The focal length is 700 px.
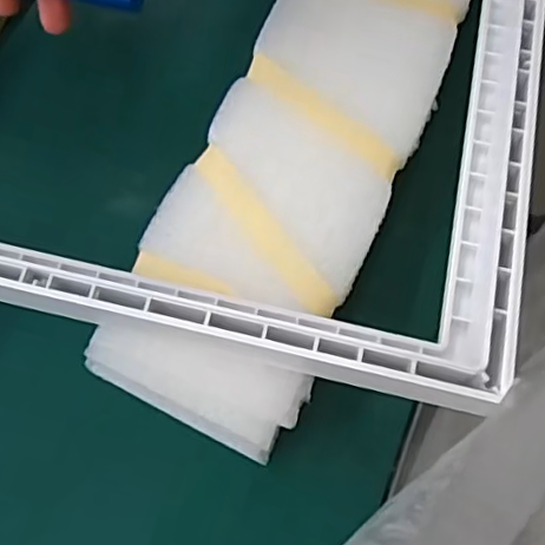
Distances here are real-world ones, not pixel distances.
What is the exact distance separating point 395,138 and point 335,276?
69 mm

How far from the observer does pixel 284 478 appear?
0.292 metres

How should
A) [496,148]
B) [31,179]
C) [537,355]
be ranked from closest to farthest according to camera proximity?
[537,355] < [496,148] < [31,179]

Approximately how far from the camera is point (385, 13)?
30.9 cm

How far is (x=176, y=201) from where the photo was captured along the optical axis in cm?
28.3

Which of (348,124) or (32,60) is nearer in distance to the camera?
(348,124)

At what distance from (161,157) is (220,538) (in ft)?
0.611

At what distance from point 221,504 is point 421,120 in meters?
0.181

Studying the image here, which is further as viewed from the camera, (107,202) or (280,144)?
(107,202)

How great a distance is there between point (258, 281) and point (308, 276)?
1.9 centimetres

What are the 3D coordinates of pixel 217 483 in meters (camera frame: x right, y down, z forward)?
(-0.023, 0.086, 0.296)

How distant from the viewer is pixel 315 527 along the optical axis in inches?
11.16

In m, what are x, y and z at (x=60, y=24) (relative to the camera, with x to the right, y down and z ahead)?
(-0.096, -0.113, 0.306)

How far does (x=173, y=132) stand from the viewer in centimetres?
36.6

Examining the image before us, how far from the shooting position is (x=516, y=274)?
9.66 inches

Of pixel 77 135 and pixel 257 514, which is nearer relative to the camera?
pixel 257 514

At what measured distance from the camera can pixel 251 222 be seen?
0.278 m

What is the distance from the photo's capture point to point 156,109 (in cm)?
36.9

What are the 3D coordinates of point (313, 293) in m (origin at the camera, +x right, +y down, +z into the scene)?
(0.015, 0.007, 0.269)

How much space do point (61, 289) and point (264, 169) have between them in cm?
9.7

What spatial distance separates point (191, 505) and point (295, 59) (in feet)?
0.638

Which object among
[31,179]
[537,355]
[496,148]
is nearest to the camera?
[537,355]

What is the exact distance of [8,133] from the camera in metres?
0.345
